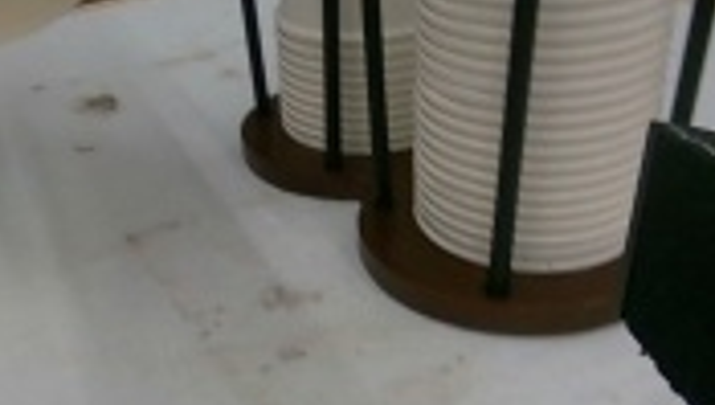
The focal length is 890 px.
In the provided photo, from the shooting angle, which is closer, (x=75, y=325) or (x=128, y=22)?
(x=75, y=325)

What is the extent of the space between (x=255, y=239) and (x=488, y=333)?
0.099 meters

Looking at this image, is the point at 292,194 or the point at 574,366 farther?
the point at 292,194

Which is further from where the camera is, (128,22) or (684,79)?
(128,22)

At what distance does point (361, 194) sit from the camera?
35.5 cm

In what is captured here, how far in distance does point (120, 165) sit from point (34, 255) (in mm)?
78

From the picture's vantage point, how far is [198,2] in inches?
24.43

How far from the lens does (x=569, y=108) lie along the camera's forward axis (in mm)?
267

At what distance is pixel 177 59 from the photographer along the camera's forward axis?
51.6cm

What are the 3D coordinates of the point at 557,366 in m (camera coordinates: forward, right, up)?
(0.271, 0.057, -0.048)

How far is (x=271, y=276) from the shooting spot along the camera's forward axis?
0.315 meters

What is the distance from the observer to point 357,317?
0.962 feet

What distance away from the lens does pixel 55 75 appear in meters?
0.505

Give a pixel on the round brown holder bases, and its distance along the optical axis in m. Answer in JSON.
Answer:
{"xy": [459, 276], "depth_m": 0.292}

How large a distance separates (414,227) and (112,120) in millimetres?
198

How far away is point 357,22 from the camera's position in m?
0.342

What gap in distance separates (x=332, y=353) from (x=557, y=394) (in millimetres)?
66

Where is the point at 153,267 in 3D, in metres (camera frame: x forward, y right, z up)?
(0.320, -0.076, -0.024)
